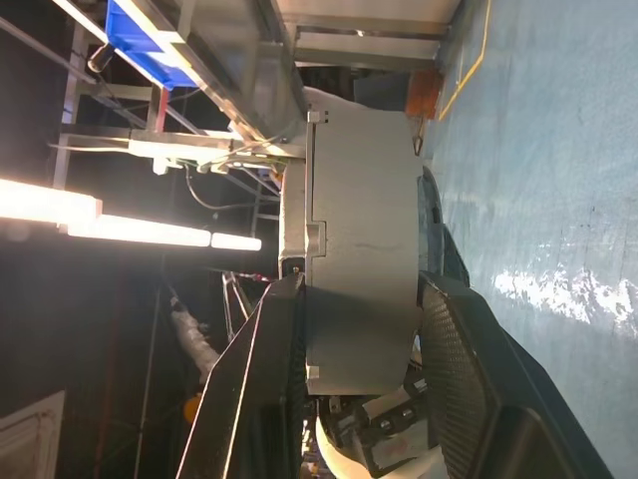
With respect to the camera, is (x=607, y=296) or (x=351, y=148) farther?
(x=607, y=296)

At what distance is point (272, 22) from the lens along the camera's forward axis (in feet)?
2.56

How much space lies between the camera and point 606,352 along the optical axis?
0.24 metres

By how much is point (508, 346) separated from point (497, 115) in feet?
1.75

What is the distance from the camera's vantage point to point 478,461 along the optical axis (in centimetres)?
6.3

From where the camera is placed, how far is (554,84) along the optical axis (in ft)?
1.20

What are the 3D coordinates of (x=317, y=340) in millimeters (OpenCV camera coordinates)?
(1, 24, 93)

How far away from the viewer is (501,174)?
18.63 inches

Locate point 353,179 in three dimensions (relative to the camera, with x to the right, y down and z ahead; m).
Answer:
(0.009, -0.014, 0.093)

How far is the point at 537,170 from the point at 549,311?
143 millimetres

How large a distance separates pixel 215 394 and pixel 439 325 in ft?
0.15

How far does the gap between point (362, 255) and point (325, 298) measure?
0.042ft

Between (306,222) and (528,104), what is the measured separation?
42.8 centimetres

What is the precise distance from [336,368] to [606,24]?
0.35m

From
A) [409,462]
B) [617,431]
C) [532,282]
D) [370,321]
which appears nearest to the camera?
[370,321]

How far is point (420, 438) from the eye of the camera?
133 mm

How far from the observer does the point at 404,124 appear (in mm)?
102

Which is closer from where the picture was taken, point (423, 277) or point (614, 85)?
point (423, 277)

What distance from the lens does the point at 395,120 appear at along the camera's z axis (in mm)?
103

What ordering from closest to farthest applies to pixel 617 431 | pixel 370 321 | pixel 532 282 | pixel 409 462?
pixel 370 321 < pixel 409 462 < pixel 617 431 < pixel 532 282

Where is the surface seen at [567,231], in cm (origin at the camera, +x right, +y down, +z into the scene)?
(19.6, -0.7, 30.3)

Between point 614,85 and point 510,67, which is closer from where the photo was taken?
point 614,85

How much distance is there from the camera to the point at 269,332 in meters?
0.07
